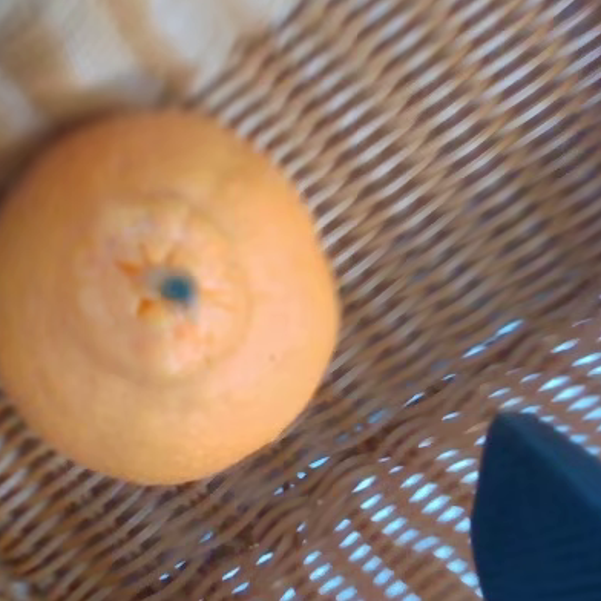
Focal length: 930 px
- Q: how far are the fingertips from the basket weave located at x=468, y=160 (centimetres)? No need to be exact.
- 16 centimetres
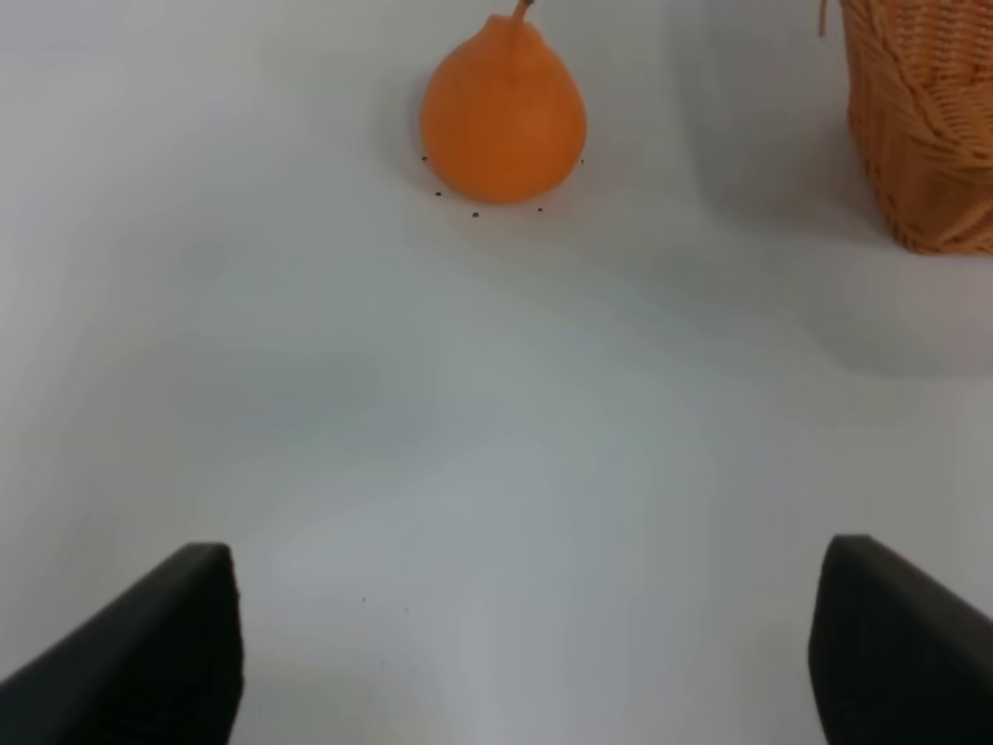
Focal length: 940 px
- Q: how far are the fingertips from the orange (centimetres)? No need to be exact.
- 35 centimetres
